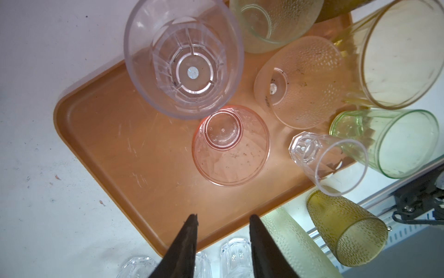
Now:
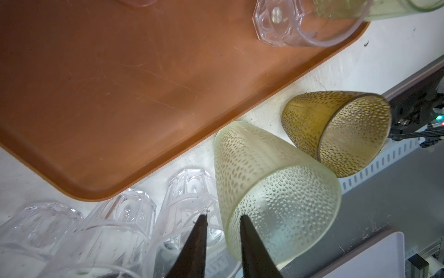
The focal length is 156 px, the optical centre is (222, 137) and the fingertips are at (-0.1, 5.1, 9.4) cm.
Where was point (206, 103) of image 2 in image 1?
[254, 196]
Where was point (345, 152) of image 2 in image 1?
[357, 244]
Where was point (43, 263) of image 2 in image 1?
out of view
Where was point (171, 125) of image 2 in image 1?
[229, 210]
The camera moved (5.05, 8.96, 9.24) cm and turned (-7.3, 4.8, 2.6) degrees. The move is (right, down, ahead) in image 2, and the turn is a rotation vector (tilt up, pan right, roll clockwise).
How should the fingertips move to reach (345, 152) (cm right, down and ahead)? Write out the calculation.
Same point in image 1: (357, 244)
Lens distortion: small, but non-square pixels can throw off triangulation
Depth ≈ 16.6 cm
Right of the camera = (x - centre x) × depth / focal length = (345 - 222) × 16.6 / 156 = 13.1 cm
Down from the camera = (y - centre y) × depth / focal length = (152 - 137) × 16.6 / 156 = 1.6 cm
Offset = (right, down, depth) - fingertips = (13.1, 1.6, 16.6) - (-0.1, 5.1, 9.4) = (13.2, -3.5, 7.2) cm
Between the fingers? no
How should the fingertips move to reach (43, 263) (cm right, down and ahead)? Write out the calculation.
Same point in image 1: out of view, so can't triangulate
Depth ≈ 13.8 cm
Right of the camera ≈ -15.9 cm
Down from the camera ≈ 10.5 cm
Offset = (right, down, depth) - fingertips = (-15.9, 10.5, 13.8) - (-0.1, 5.1, 9.4) = (-15.8, 5.4, 4.4) cm
Between the fingers? no
